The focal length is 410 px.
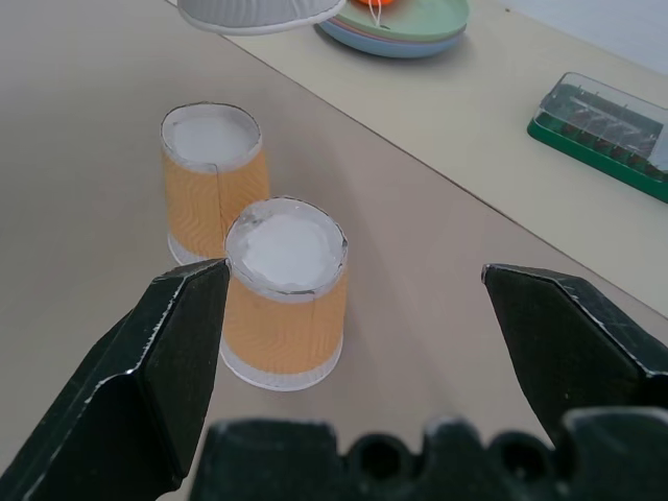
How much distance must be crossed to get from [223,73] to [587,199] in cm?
35.5

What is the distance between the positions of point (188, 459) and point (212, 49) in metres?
0.450

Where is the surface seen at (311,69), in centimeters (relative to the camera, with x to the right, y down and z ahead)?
(-1.7, -18.6, 43.0)

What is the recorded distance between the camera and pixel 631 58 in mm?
544

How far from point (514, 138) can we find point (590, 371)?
1.256ft

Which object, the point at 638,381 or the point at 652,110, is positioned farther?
the point at 652,110

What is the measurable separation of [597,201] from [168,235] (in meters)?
0.348

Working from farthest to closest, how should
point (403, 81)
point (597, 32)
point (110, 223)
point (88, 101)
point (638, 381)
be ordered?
point (597, 32), point (403, 81), point (88, 101), point (110, 223), point (638, 381)

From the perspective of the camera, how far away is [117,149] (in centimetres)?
31.4

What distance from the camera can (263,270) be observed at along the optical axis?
0.167 m

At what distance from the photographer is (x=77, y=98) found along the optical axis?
0.347 metres

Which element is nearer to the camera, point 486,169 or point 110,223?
point 110,223

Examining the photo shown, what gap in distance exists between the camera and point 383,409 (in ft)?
0.701

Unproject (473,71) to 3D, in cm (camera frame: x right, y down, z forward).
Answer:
(16.7, -20.3, 47.3)

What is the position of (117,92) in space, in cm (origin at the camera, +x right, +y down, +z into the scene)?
(-18.5, -13.7, 36.1)

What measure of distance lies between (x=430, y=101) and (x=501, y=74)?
4.88 inches

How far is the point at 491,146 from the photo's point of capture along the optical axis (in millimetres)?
385

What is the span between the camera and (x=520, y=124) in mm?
416

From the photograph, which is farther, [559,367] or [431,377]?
[431,377]

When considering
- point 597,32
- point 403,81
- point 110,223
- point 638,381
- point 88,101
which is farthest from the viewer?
point 597,32

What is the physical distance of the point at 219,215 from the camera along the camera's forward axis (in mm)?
221

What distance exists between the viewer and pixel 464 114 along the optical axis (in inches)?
16.29

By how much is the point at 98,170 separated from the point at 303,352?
212mm
